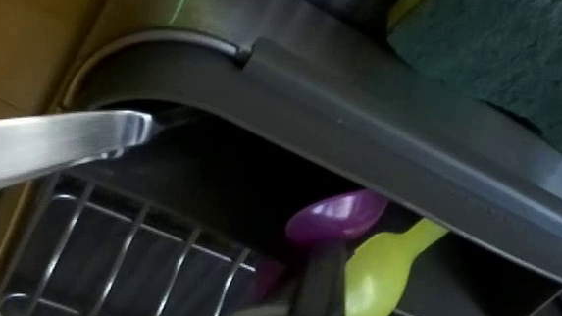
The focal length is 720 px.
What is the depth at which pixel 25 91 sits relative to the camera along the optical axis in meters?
0.431

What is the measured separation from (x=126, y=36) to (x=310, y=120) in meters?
0.071

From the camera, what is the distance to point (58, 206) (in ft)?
1.371

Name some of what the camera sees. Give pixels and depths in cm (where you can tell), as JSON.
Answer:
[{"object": "purple spoon", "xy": [339, 217], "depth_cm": 25.3}, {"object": "sponge", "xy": [531, 38], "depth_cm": 30.0}, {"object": "drying rack", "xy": [374, 127], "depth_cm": 27.4}, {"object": "yellow-green spoon", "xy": [379, 275]}]

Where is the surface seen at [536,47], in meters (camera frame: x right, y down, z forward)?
(0.111, -0.048, 0.303)

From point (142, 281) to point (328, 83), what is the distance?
23.3 cm

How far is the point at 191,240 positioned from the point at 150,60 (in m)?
0.192

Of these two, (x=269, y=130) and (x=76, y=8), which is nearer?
(x=269, y=130)

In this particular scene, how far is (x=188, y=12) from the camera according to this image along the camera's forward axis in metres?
0.275

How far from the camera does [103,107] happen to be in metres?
0.249

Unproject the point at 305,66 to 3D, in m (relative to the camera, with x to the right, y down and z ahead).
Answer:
(0.010, -0.034, 0.274)

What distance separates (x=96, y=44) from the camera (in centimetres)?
28.5

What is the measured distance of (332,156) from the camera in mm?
250

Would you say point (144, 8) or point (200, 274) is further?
point (200, 274)

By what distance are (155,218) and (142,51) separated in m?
0.180

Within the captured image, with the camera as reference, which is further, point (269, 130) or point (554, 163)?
point (554, 163)

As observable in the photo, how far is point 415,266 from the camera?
0.311 m

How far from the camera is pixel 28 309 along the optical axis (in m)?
0.467
